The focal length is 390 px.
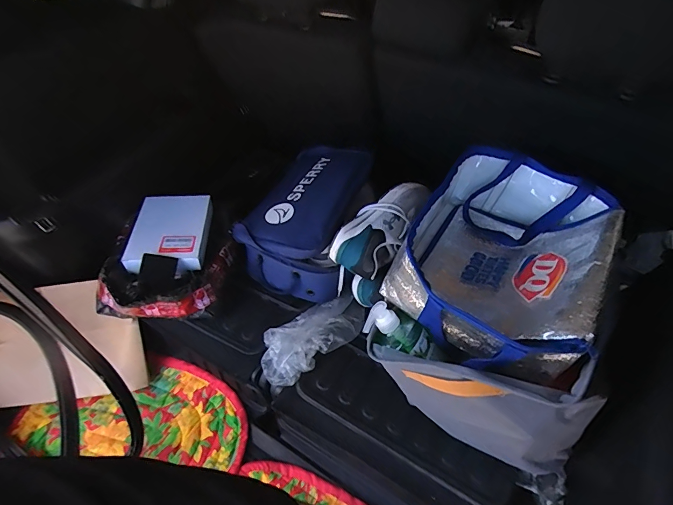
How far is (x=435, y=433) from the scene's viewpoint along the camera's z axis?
0.662 m

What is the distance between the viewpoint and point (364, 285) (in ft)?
2.658

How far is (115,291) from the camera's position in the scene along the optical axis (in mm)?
740

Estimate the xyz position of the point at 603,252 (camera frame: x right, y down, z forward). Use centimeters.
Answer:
(38.6, 0.0, 57.8)

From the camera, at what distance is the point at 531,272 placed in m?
0.642

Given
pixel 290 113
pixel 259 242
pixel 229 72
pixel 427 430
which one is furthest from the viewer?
pixel 290 113

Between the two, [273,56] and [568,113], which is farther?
[273,56]

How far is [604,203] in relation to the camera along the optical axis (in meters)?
0.677

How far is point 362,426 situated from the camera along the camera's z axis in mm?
698

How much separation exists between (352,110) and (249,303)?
1.048 m

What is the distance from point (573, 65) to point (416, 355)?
626 millimetres

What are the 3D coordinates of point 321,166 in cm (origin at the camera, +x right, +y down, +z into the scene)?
(-3.8, -21.1, 95.6)

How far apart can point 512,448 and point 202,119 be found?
46.64 inches

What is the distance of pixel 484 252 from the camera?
0.717 m

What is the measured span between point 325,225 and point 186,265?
1.015 ft

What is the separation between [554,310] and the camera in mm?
541

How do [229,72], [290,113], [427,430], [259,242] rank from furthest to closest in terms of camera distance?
1. [290,113]
2. [229,72]
3. [259,242]
4. [427,430]

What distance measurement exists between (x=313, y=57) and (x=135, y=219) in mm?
899

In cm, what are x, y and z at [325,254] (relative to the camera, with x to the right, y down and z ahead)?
(-2.4, 0.4, 81.2)

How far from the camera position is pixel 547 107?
80.6 cm

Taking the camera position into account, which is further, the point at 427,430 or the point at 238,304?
the point at 238,304

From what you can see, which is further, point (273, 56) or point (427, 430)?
point (273, 56)

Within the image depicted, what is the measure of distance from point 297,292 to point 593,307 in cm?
52.6
